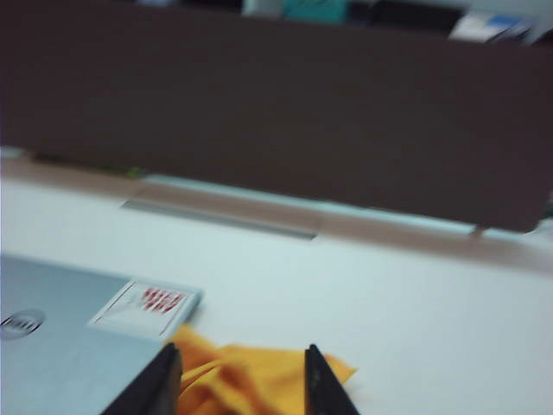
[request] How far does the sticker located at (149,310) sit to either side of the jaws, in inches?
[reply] 6.0 in left.
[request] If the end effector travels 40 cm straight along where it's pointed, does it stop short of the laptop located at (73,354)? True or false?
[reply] False.
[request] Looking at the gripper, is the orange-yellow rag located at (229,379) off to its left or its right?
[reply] Left.
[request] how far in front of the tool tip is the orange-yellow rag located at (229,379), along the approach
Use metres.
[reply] 0.159 m.
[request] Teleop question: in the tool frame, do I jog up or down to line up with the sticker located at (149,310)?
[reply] Down.
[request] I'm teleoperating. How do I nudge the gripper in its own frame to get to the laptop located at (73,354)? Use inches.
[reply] 7.9 in left, 9.8 in down, 7.5 in forward.
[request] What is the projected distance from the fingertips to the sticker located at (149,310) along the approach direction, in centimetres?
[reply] 26.4 cm.
